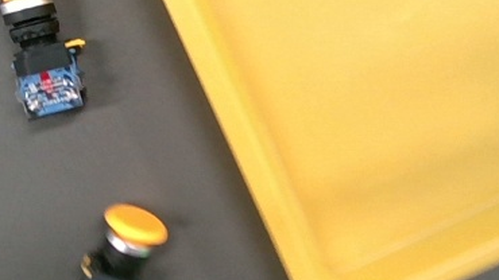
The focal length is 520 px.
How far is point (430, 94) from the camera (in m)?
0.333
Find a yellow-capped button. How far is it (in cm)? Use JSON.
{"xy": [132, 224], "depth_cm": 32.0}
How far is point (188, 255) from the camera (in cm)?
35.3
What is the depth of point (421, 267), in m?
0.338
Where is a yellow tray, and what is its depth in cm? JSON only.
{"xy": [386, 6], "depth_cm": 31.8}
